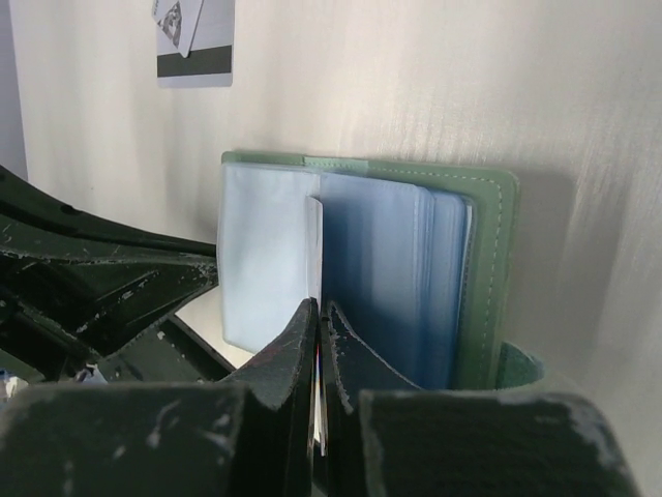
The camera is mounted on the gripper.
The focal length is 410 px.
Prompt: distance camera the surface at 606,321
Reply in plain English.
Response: The surface at 606,321 lies at roughly 10.2 centimetres from the camera.

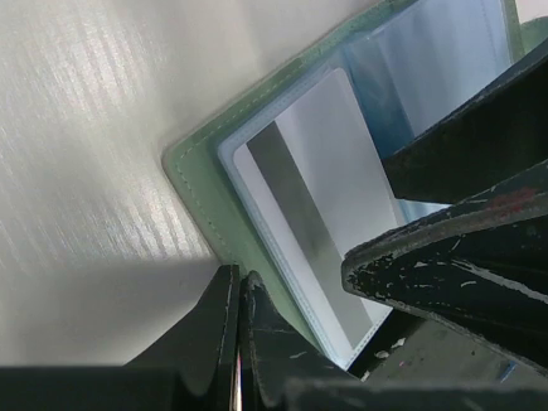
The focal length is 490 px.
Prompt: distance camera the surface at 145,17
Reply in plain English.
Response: The surface at 145,17 lies at roughly 12.8 centimetres from the camera.

